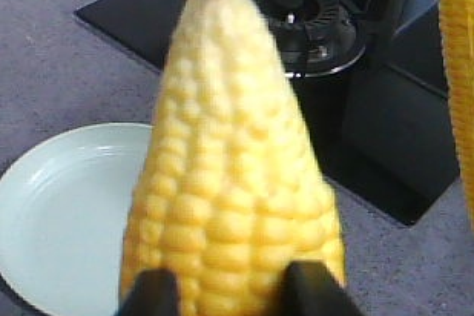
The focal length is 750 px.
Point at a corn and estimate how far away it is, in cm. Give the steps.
Position in the image: (235, 203)
Opposite edges: (123, 253), (342, 253)
Span in pixels = 342 - 123 = 219 px
True span ≈ 3.5 cm
Depth = focal length × true span / span in pixels = 750 × 3.5 / 219 = 12.0 cm
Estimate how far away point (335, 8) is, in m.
0.764
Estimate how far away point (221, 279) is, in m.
0.108
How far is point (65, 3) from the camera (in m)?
0.750
